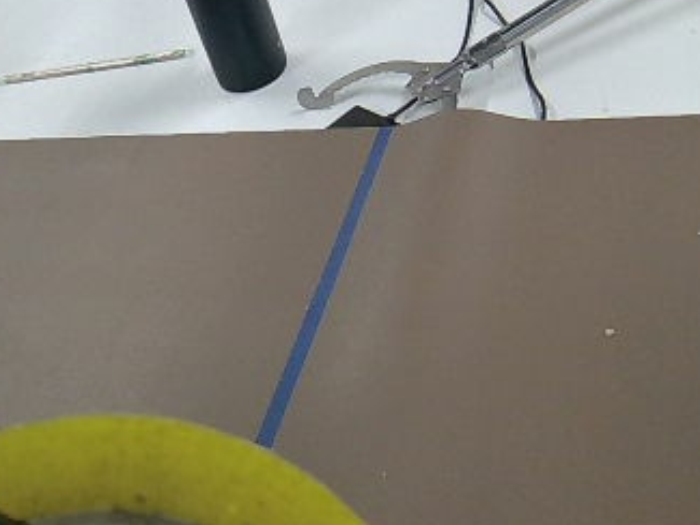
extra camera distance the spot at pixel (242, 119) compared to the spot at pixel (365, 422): 40 centimetres.
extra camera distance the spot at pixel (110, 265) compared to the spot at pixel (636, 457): 19 centimetres.
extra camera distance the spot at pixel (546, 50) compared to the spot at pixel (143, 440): 72 centimetres.
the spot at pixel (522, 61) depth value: 86 centimetres.
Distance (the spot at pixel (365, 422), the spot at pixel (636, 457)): 13 centimetres.
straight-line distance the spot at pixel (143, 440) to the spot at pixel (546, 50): 77 centimetres.
